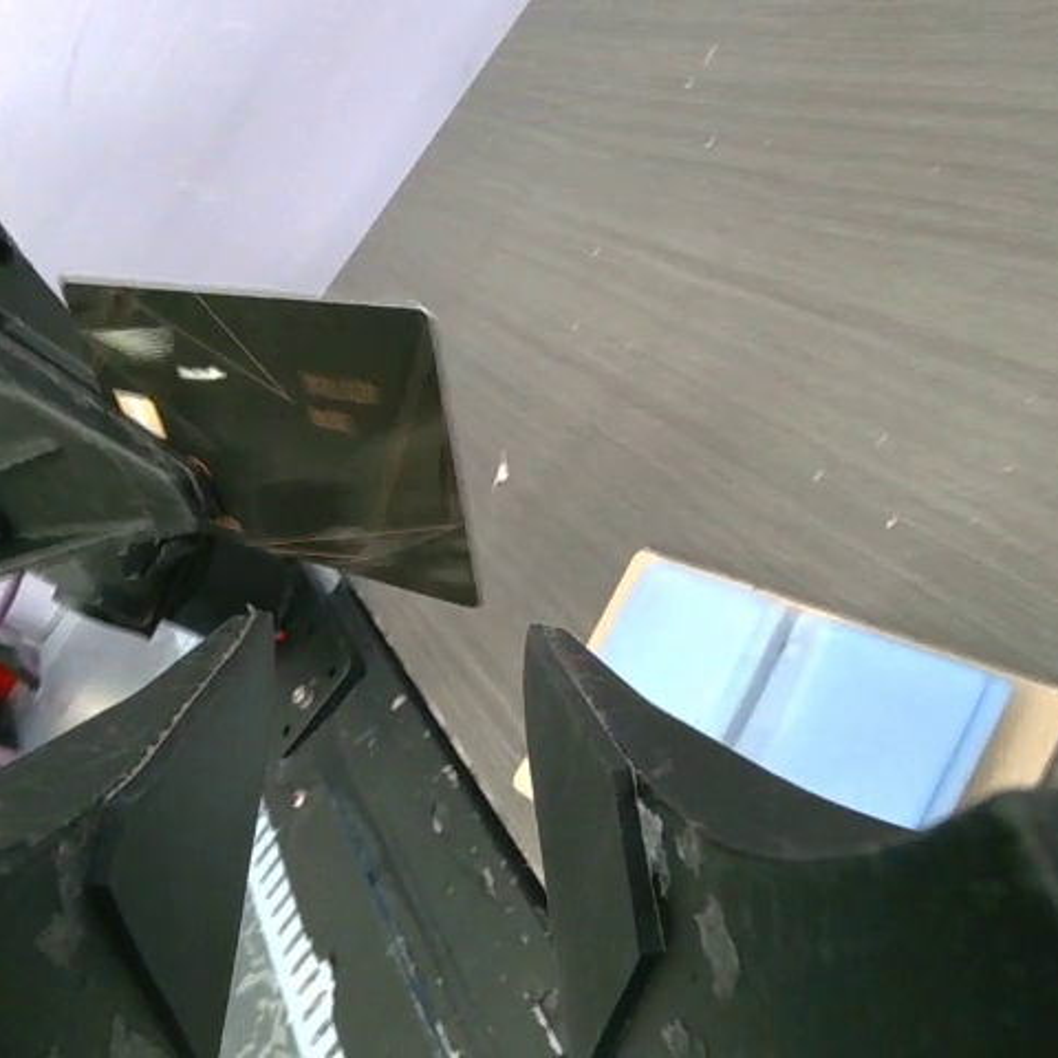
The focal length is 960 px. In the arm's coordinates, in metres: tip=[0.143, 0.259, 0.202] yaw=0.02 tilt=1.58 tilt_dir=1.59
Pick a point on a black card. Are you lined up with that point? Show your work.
Black card: at (289, 384)
Spot straight below the gripper: (911, 916)
Gap right in the image ≈ 0.008 m, after correcting for the viewing angle (in raw pixels, the point is left of the landing spot)
Gap up in the image ≈ 0.030 m
Image right, in the arm's axes = (cos(yaw), sin(yaw)) = (cos(0.02), sin(0.02)) = (1.000, 0.020)
Image up, in the arm's axes = (-sin(yaw), cos(yaw)) = (-0.020, 1.000)
Move = gap right × image right + gap up × image up = 0.008 × (1.000, 0.020) + 0.030 × (-0.020, 1.000) = (0.007, 0.030) m
Target = tip + move = (0.143, 0.259) + (0.007, 0.030) = (0.150, 0.289) m
Distance to move = √(0.007² + 0.030²) = 0.031 m
Lined up (within 0.02 m)? 0.031 ≥ 0.02, so no
